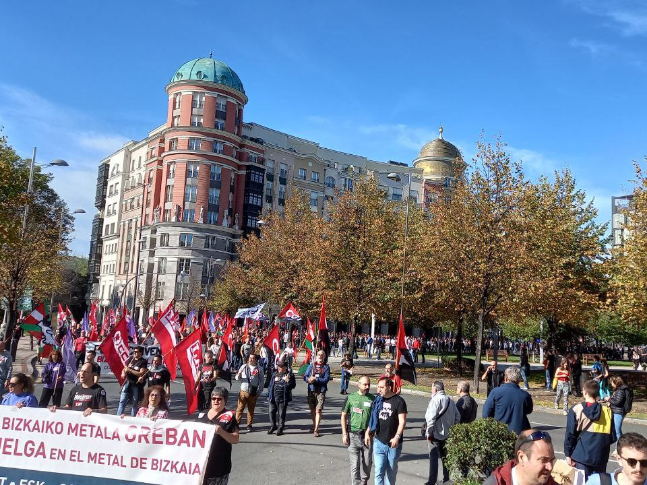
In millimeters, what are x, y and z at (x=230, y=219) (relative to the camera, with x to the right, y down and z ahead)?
(-11202, -2742, 69511)

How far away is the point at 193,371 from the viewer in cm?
1169

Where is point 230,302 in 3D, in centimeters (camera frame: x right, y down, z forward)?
(-840, 549, 5210)

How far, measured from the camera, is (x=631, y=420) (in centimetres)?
1745

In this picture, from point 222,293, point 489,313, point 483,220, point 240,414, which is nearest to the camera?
point 240,414

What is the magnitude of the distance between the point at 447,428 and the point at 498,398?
858 millimetres

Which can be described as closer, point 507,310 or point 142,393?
point 142,393

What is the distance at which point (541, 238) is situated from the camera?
25.0m

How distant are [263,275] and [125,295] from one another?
36073mm

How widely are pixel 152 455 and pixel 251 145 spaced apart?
6896 cm

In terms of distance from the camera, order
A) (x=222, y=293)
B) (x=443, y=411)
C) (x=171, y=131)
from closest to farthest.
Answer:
(x=443, y=411)
(x=222, y=293)
(x=171, y=131)

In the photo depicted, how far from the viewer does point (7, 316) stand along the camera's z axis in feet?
100

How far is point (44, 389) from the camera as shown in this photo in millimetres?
12087

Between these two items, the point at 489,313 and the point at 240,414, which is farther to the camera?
the point at 489,313

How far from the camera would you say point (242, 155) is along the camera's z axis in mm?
72203

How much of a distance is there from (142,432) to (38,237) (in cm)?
2711

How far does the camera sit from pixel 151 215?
70.4 m

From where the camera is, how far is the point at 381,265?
91.7 feet

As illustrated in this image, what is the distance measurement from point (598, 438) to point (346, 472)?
411cm

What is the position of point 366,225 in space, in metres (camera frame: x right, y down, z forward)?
(2.18, -0.83, 28.55)

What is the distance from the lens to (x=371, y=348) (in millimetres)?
41523

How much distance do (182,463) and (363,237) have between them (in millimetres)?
22602

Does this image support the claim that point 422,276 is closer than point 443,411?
No
